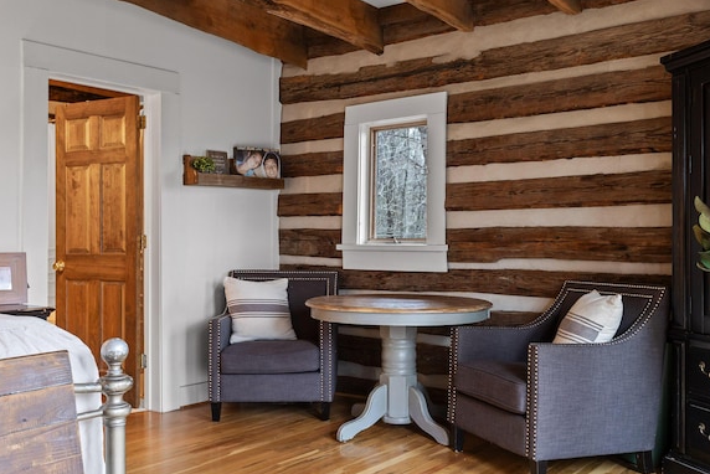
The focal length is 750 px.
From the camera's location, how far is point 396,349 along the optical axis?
434 centimetres

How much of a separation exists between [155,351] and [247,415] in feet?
2.47

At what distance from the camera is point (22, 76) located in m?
4.19

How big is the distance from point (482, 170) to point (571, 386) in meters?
1.65

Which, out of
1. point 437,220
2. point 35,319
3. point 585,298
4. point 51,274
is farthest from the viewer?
point 51,274

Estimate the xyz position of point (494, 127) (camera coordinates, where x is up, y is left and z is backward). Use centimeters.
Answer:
(68, -86, -459)

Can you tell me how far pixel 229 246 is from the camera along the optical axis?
17.6 ft

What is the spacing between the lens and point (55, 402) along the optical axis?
136cm

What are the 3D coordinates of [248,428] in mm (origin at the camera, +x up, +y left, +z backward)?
(-1143, 632, -4445)

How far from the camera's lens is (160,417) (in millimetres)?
4752

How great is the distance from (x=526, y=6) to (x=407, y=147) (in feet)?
4.02

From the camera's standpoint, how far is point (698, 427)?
11.0ft

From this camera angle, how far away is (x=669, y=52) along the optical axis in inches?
152

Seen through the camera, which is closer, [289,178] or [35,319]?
[35,319]

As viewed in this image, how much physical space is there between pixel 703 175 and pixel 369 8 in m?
2.57

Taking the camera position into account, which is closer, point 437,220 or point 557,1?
point 557,1

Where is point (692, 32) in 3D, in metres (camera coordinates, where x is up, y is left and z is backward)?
(1.04, -1.72, -3.79)

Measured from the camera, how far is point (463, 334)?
3.95m

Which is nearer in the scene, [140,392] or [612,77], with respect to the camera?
[612,77]

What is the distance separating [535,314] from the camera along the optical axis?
14.4ft

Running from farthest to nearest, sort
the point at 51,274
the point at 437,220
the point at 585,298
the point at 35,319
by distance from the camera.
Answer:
the point at 51,274
the point at 437,220
the point at 585,298
the point at 35,319

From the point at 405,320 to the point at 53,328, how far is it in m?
1.79

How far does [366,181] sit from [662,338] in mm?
2398
